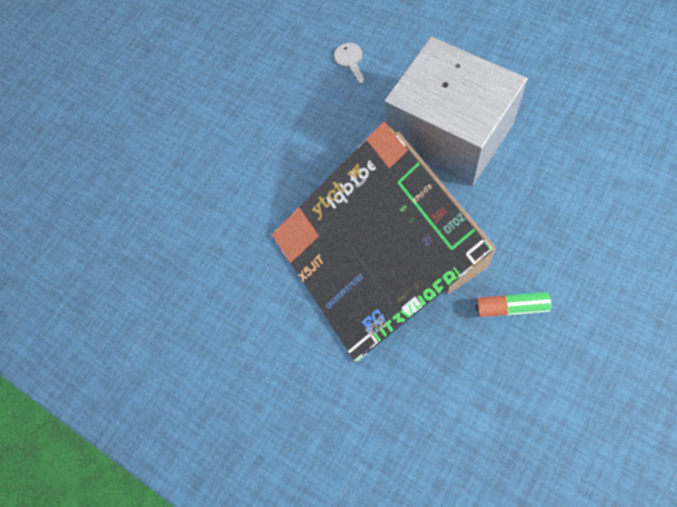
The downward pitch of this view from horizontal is 69 deg.
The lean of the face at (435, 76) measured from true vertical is 90 deg.
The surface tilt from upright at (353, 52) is 90 deg.
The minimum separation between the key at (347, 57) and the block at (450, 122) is 5 centimetres.
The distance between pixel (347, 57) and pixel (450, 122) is 15 centimetres.
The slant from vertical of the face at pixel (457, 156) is 0 deg.
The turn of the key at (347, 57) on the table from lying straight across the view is 50 deg.
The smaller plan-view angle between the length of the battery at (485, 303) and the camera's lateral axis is 3 deg.
